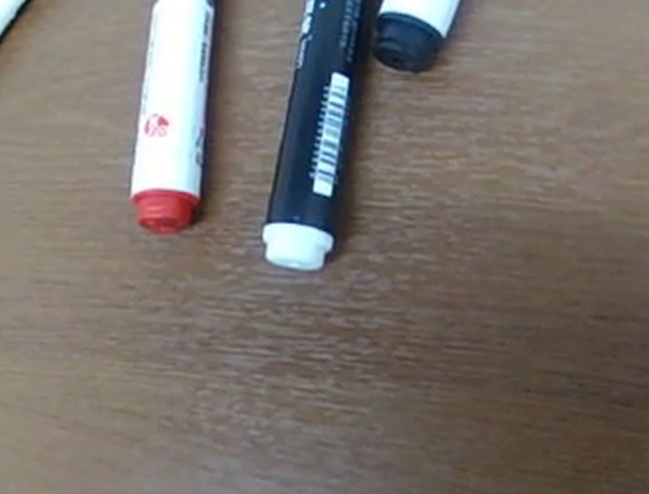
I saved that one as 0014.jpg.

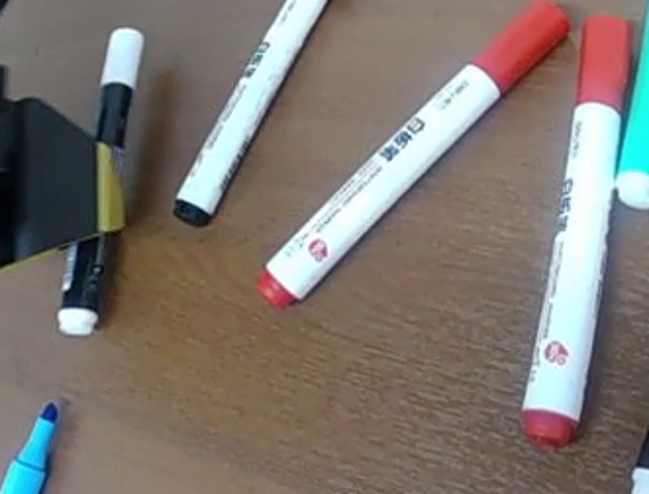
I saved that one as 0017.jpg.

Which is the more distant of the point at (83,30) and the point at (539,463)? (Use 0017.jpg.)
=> Of the point at (83,30) and the point at (539,463), the one with the larger depth is the point at (83,30).
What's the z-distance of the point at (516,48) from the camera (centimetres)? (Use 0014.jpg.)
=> The depth of the point at (516,48) is 19.1 cm.
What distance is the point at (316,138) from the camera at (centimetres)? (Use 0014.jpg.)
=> The point at (316,138) lies at roughly 18.4 cm from the camera.
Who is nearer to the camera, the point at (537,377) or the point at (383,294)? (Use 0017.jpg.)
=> Of the point at (537,377) and the point at (383,294), the one in front from the camera's view is the point at (537,377).
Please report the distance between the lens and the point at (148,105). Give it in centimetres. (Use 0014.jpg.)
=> Measured from the camera, the point at (148,105) is 19.8 cm away.
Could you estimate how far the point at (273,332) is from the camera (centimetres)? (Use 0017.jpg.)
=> The distance between the lens and the point at (273,332) is 28.5 cm.
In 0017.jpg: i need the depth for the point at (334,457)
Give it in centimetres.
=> The image puts the point at (334,457) at a depth of 25.4 cm.
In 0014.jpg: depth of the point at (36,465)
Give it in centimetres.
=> The distance from the camera to the point at (36,465) comes out to 20.1 cm.
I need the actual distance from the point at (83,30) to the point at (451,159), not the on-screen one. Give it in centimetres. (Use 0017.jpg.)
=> In the real scene, the point at (83,30) and the point at (451,159) are separated by 24.6 cm, point to point.
